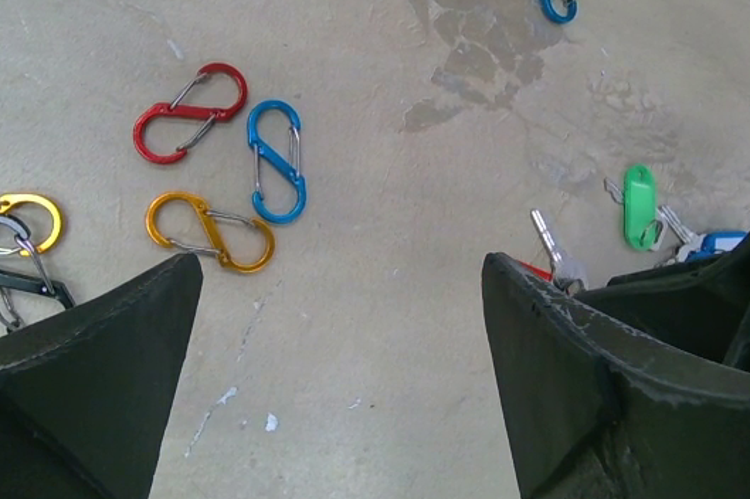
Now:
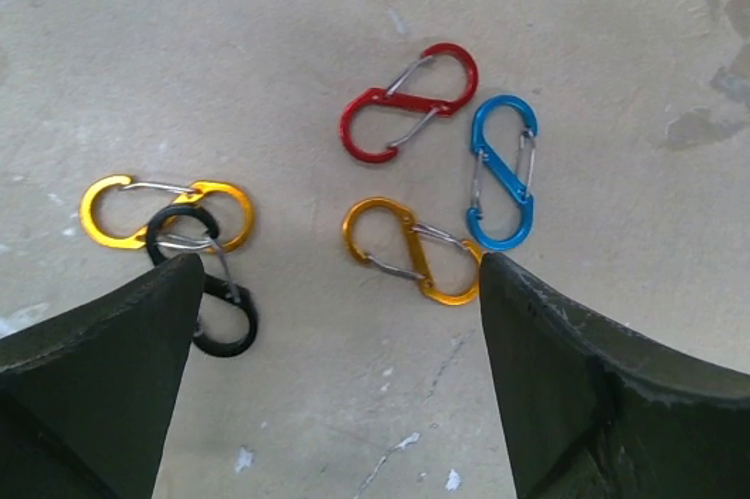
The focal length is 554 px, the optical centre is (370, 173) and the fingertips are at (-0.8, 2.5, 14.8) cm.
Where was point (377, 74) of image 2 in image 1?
[162, 92]
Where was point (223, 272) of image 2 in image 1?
[38, 272]
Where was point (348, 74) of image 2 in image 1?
[136, 94]
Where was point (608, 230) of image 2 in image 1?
[370, 198]
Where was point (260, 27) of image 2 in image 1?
[52, 60]
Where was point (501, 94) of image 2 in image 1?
[268, 100]
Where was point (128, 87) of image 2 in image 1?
out of view
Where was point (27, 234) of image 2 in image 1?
out of view
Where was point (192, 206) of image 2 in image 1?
[1, 216]
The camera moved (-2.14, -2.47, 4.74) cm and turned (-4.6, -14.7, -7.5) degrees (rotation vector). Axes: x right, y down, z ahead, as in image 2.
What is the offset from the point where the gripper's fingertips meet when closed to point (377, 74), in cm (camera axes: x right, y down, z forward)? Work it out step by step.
Same point in image 1: (162, 92)
Lens distortion: small
Corrected for the turn = (162, 92) rotated by (4.6, 14.7, 7.5) degrees = (325, 35)
Shift in x = 325 − 377 = -52 px
Pixels from centre = 325 − 370 = -45 px
Depth = (focal length × move right − pixels from centre × move ahead) / shift = (554 × (-2.14) − (-45) × 4.74) / (-52) = (-1185.56 − (-213.3)) / (-52) = -972.26 / (-52) = 18.7 cm
Right of the camera = (x − centre x) × depth / focal length = (377 − 370) × 18.7 / 554 = 0.2 cm
Down from the camera = (y − centre y) × depth / focal length = (74 − 173) × 18.7 / 554 = -3.3 cm
Offset = (right, down, depth) − fingertips = (0.2, -3.3, 18.7) − (-0.8, 2.5, 14.8) = (1.0, -5.8, 3.9) cm
Between the fingers? no
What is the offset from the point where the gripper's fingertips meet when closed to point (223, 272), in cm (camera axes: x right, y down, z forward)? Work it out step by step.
Same point in image 1: (38, 272)
Lens distortion: small
Corrected for the turn = (38, 272) rotated by (4.6, 14.7, 7.5) degrees = (204, 188)
Shift in y = 188 − 272 = -84 px
Pixels from centre = 188 − 173 = 15 px
Depth = (focal length × move down − pixels from centre × move ahead) / shift = (554 × (-2.47) − 15 × 4.74) / (-84) = (-1368.38 − 71.1) / (-84) = -1439.48 / (-84) = 17.1 cm
Right of the camera = (x − centre x) × depth / focal length = (223 − 370) × 17.1 / 554 = -4.5 cm
Down from the camera = (y − centre y) × depth / focal length = (272 − 173) × 17.1 / 554 = 3.1 cm
Offset = (right, down, depth) − fingertips = (-4.5, 3.1, 17.1) − (-0.8, 2.5, 14.8) = (-3.7, 0.6, 2.3) cm
Between the fingers? no
